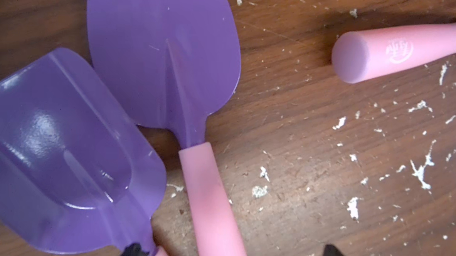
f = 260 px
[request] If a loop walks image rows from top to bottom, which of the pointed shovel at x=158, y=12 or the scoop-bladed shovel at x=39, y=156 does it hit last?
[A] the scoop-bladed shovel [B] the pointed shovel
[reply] A
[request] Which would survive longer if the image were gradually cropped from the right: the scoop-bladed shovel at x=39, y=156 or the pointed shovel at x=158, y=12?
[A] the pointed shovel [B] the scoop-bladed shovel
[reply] B
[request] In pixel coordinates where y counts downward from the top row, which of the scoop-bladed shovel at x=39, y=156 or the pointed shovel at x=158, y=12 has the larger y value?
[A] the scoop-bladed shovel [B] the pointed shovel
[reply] A
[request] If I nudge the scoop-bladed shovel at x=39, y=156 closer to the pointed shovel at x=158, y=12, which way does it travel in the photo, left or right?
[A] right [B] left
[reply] A
